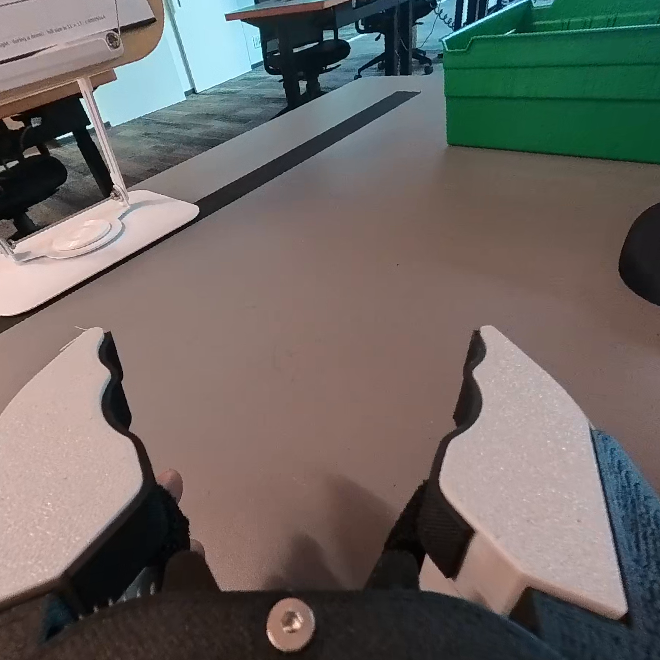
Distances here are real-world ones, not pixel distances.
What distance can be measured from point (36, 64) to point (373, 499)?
0.411 meters

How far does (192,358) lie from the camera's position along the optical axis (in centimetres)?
26.8

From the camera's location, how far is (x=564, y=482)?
7.4 cm

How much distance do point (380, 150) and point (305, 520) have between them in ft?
1.513

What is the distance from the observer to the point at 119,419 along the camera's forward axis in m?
0.095

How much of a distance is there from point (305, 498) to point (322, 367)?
84 mm

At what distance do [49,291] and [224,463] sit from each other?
27.3 cm

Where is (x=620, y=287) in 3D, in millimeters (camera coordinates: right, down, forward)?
(180, -26, 273)

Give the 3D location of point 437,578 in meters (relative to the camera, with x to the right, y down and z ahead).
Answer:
(0.041, 0.097, 0.156)

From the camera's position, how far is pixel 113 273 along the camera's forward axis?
14.62 inches

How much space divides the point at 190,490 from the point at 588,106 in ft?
1.477

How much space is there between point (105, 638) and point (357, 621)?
3.1 cm

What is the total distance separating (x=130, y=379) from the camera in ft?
0.850

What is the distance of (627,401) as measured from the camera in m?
0.209

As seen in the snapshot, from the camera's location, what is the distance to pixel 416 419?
21.3 cm

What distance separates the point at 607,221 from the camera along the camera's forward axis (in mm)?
331

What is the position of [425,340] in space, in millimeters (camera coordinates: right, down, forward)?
(57, 8, 256)

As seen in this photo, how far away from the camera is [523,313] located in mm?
264
